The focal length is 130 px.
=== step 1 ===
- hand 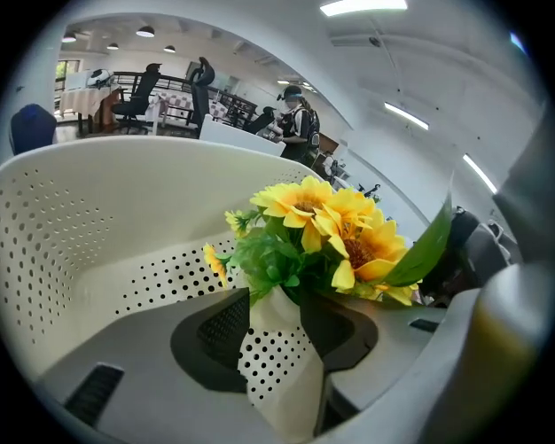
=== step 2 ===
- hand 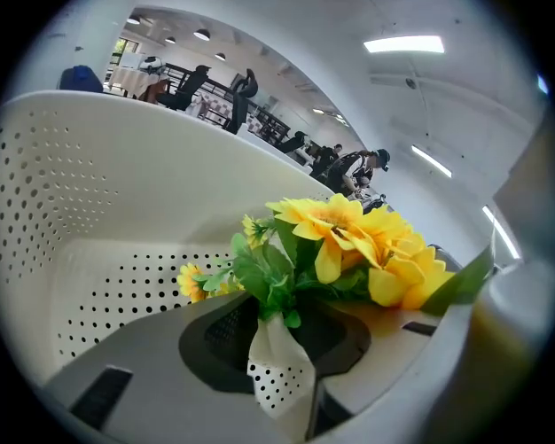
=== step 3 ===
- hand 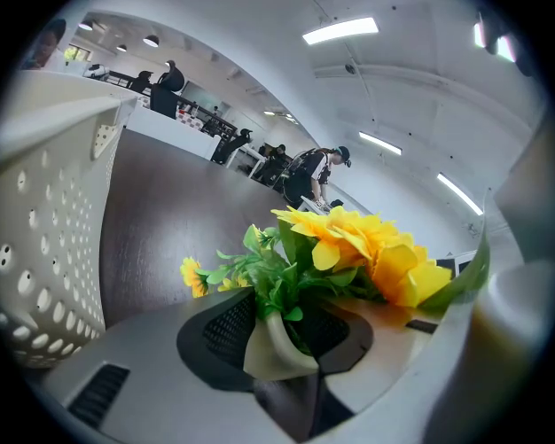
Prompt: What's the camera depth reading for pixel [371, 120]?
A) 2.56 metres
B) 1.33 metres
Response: A

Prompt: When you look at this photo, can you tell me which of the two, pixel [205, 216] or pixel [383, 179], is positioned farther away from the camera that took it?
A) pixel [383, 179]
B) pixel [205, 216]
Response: A

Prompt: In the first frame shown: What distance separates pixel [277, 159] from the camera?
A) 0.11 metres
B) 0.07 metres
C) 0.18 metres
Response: C

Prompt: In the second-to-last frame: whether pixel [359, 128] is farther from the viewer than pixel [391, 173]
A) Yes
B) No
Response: B

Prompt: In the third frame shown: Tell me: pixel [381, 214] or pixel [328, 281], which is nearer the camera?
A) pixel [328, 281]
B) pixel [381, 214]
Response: A

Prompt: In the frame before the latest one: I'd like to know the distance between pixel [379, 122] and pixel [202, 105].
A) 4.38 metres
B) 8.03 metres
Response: A

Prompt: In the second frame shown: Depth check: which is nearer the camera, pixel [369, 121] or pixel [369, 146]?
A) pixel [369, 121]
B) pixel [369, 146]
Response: A

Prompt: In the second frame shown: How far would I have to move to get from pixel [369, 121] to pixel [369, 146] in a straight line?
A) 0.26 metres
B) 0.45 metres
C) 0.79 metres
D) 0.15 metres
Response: C

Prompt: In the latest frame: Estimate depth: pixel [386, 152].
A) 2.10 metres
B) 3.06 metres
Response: B

